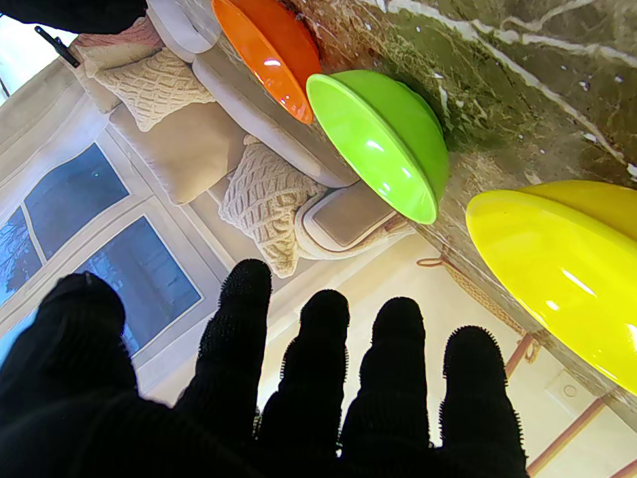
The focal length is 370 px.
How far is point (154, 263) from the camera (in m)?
0.655
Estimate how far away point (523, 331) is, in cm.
51.5
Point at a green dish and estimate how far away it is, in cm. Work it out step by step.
Pixel: (377, 120)
Edge pixels: (337, 73), (441, 197)
Size in the image = √((441 − 337)² + (197 − 73)²) = 162 px
Real size ≈ 11.3 cm
Depth = focal length × real size ÷ size in the image = 370 × 11.3 ÷ 162 = 25.8 cm
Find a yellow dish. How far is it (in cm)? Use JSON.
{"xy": [589, 247], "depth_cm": 19.8}
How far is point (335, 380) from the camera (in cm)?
11.2
